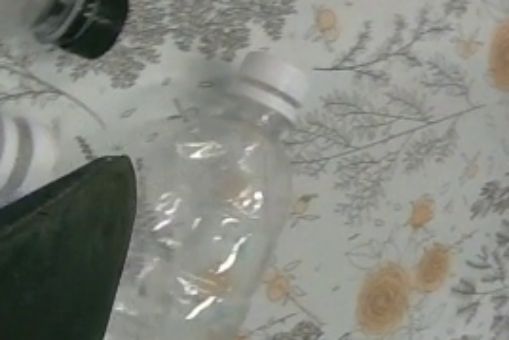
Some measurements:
In the actual world, the white cap at (266,80) is how far from the dark cap at (94,29) (centimeters)? Answer: 7.1 cm
how wide the white cap at (266,80) is (centimeters)? Answer: 1.9 cm
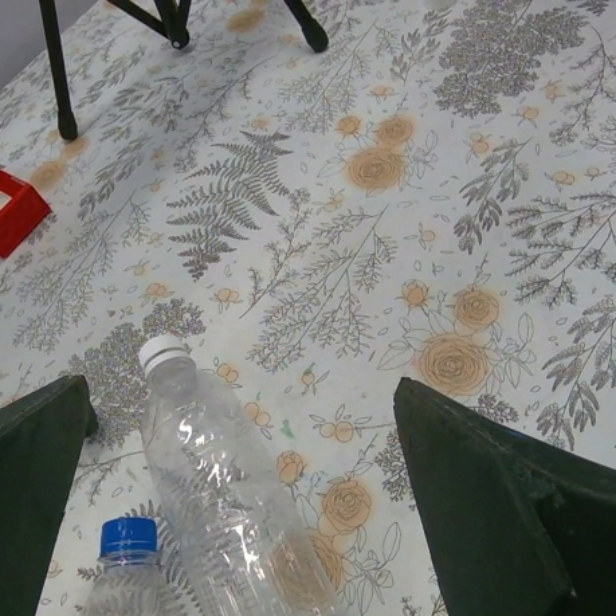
In the actual world, the white cap at (164,348) is how far from the blue cap at (128,533) (centimeters)? Answer: 10.8 cm
how wide the blue cap at (128,533) is (centimeters)? Answer: 1.7 cm
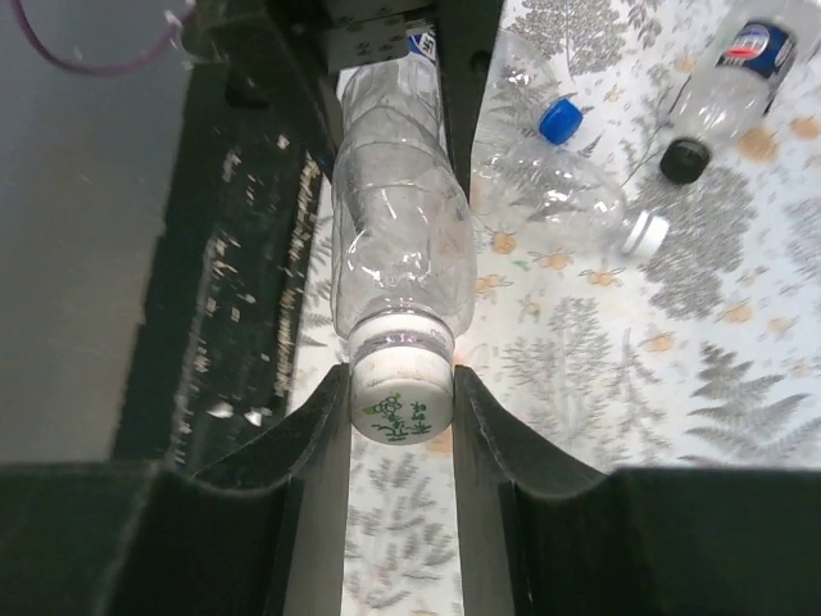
In the actual world, the white cap at (645,238) is how far from the dark cap at (685,159) (centimeters)? Answer: 7.6 cm
how wide the dark cap at (685,159) is (centimeters)? Answer: 2.9 cm
